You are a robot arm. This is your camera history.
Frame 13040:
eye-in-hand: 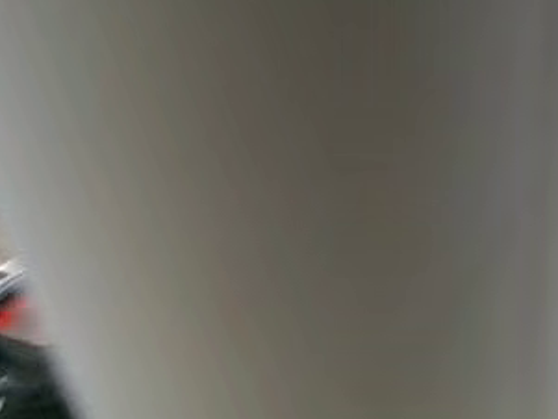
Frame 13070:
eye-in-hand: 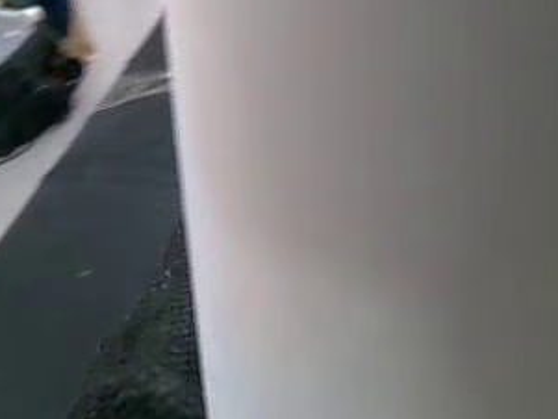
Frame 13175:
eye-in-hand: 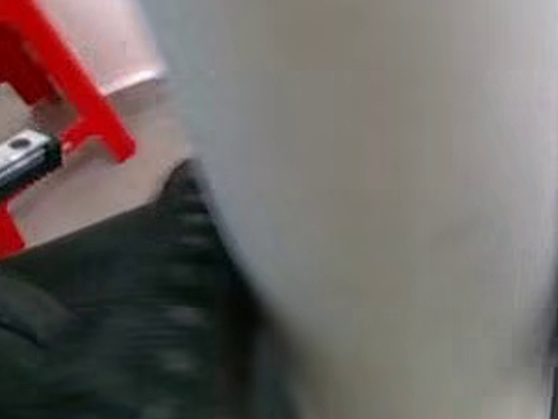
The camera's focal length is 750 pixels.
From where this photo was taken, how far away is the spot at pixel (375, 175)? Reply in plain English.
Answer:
Somewhere near 5.6 centimetres.
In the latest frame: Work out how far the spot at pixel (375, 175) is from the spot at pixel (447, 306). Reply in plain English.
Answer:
Around 1.6 centimetres, point to point.
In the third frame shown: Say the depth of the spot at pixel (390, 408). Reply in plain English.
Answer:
7.8 centimetres.
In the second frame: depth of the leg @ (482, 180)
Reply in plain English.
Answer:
About 4.2 centimetres from the camera.
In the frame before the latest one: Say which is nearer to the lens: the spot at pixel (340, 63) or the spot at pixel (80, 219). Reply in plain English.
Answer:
The spot at pixel (340, 63), I think.
